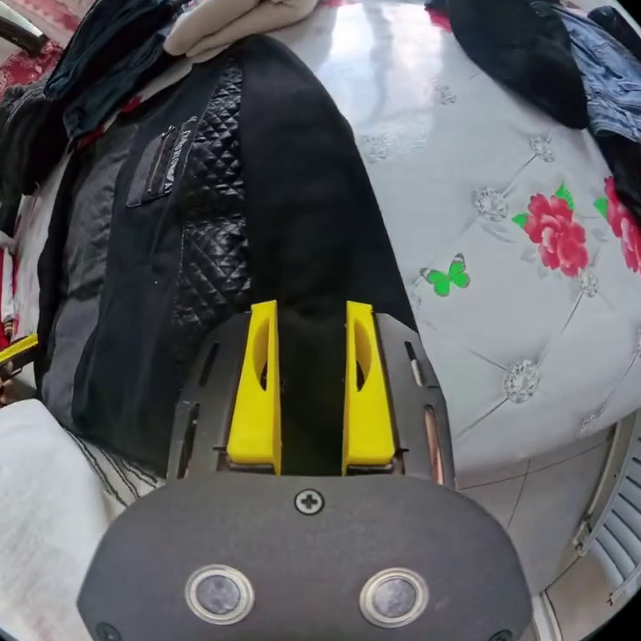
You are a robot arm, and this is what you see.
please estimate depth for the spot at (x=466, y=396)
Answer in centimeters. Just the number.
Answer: 14.7
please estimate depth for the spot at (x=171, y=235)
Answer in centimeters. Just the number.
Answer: 18.1
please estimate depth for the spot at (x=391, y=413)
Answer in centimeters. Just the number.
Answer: 7.8
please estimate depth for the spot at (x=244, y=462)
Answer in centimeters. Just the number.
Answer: 6.5
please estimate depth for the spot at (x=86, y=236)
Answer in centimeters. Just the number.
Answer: 22.8
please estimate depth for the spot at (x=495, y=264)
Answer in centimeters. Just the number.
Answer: 14.9
